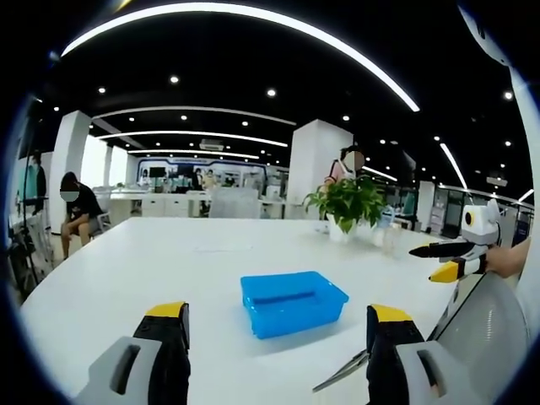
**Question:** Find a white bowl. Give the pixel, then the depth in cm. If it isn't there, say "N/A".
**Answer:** N/A

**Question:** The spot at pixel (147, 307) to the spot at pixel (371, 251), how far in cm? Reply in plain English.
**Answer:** Between the spot at pixel (147, 307) and the spot at pixel (371, 251), the distance is 81.1 cm.

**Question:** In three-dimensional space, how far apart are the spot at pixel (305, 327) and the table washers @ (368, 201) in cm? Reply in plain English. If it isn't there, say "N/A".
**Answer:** N/A

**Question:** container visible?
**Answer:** Yes

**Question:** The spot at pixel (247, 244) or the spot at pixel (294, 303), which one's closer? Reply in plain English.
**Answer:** Looking at the spot at pixel (294, 303) and the spot at pixel (247, 244), what sits nearer the lens is the spot at pixel (294, 303).

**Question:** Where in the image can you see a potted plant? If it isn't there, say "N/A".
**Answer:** (346, 203)

